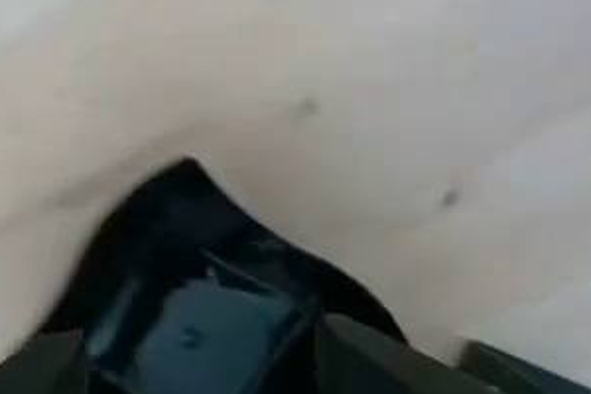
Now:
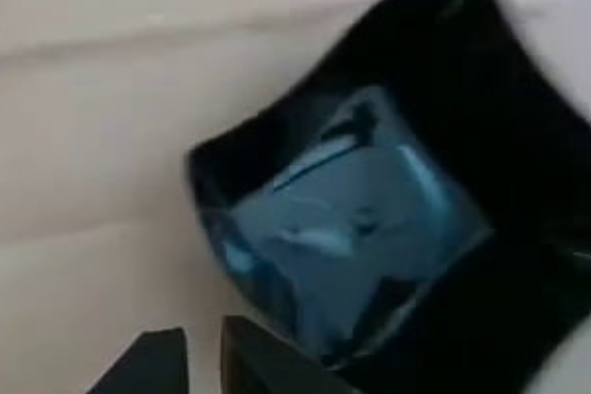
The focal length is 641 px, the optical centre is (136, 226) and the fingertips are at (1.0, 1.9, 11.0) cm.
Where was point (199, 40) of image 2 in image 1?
[9, 230]
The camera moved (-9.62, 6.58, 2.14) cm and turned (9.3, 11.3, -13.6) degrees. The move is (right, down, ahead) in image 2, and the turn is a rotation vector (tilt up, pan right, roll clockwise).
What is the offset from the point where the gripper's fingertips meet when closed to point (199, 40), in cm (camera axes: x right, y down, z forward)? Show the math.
Match in image 1: (9, 230)
Lens distortion: small
Without the rotation = (9, 230) rotated by (-9.3, -11.3, 13.6) degrees = (-141, 290)
Parallax in x = -141 − 199 = -340 px
Pixels from centre = -141 − 136 = -277 px
Depth = (focal length × move right − pixels from centre × move ahead) ÷ parallax = (641 × (-9.62) − (-277) × 2.14) ÷ (-340) = (-6166.42 − (-592.78)) ÷ (-340) = -5573.64 ÷ (-340) = 16.4 cm
Right of the camera = (x − centre x) × depth ÷ focal length = (199 − 136) × 16.4 ÷ 641 = 1.6 cm
Down from the camera = (y − centre y) × depth ÷ focal length = (40 − 226) × 16.4 ÷ 641 = -4.8 cm
Offset = (right, down, depth) − fingertips = (1.6, -4.8, 16.4) − (1.0, 1.9, 11.0) = (0.6, -6.7, 5.4) cm
Between the fingers? no
